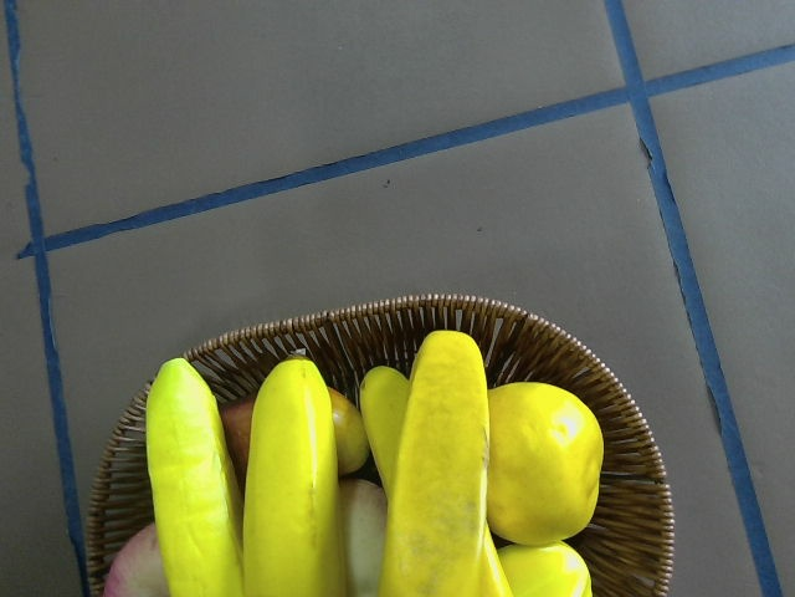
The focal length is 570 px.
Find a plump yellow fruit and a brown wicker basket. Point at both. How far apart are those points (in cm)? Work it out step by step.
Plump yellow fruit: pixel (548, 447), depth ≈ 26.3 cm
Brown wicker basket: pixel (625, 546), depth ≈ 29.9 cm
Gap in the image plane ≈ 7.9 cm
Depth gap = 29.9 - 26.3 = 3.6 cm
Distance = sqrt(gap in the image plane^2 + depth gap^2) = sqrt(7.9^2 + 3.6^2) = 8.7 cm
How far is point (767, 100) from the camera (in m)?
0.336
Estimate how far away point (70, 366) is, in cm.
38.1
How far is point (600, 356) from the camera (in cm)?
33.6
